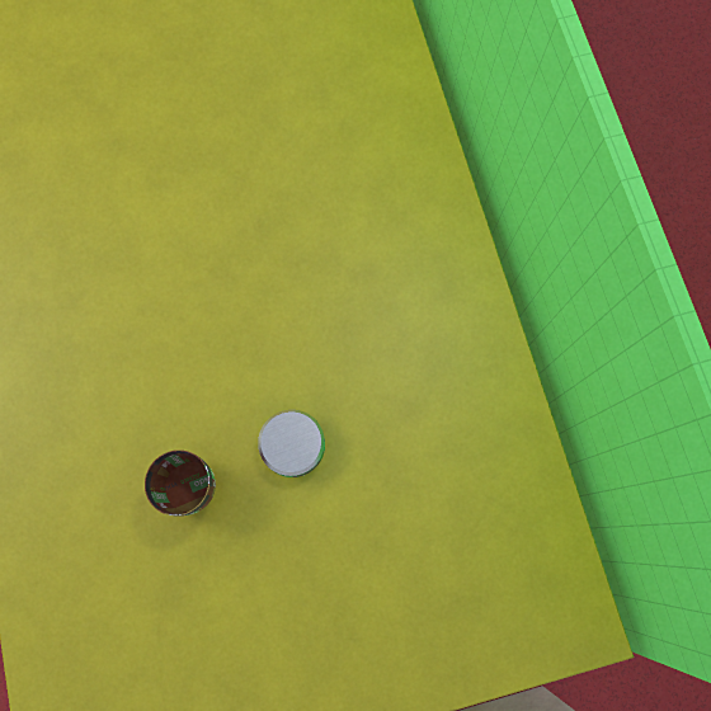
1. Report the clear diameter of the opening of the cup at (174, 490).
roughly 3.0 inches
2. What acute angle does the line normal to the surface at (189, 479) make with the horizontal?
roughly 90 deg
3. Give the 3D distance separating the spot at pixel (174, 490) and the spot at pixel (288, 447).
roughly 6.4 inches
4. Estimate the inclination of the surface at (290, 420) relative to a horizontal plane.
roughly 0 deg
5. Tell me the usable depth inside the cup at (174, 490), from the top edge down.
roughly 2.9 inches
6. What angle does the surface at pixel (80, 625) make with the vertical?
roughly 90 deg
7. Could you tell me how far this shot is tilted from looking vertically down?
roughly 14 deg
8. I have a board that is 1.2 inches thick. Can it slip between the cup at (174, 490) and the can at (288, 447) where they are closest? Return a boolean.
true
